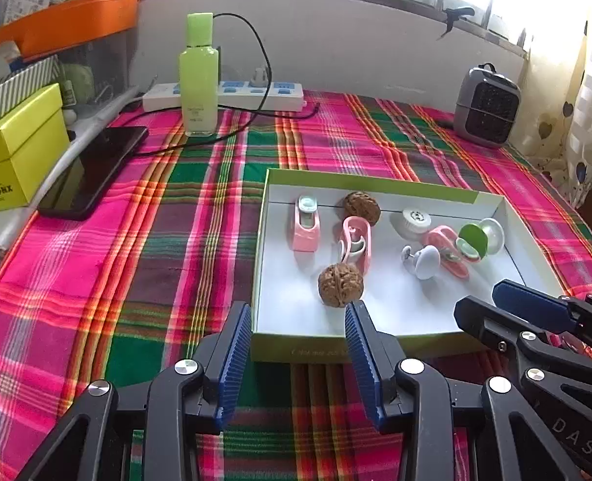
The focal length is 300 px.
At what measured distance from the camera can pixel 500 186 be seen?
0.34 metres

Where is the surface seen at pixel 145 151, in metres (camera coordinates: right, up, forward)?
(-0.178, 0.104, 0.313)

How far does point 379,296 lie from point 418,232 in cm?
7.0

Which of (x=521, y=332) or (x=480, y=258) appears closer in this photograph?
(x=521, y=332)

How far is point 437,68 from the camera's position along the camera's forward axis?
0.55 metres

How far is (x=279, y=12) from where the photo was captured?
0.47 metres

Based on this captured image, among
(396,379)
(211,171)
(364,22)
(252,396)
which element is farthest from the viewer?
(364,22)

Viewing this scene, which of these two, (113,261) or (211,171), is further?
(211,171)

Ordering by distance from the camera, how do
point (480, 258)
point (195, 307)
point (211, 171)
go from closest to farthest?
point (195, 307), point (480, 258), point (211, 171)

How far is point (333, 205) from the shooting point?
26.1 centimetres

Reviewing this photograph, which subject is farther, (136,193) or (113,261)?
(136,193)

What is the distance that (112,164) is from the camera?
0.878 ft

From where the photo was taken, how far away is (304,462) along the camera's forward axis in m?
0.12

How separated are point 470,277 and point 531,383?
168mm

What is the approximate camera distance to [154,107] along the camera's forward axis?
400 millimetres

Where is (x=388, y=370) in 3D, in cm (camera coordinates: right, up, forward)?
(2.6, -3.7, 7.8)

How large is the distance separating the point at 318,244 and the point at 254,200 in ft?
0.26

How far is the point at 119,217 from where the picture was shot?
0.762 ft

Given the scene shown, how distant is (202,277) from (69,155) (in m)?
0.30

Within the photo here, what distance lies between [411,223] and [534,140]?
675mm

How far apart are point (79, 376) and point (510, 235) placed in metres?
0.37

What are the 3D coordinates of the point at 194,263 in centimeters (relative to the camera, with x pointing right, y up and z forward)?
(-7.4, -1.7, 20.9)

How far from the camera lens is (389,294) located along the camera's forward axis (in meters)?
0.20
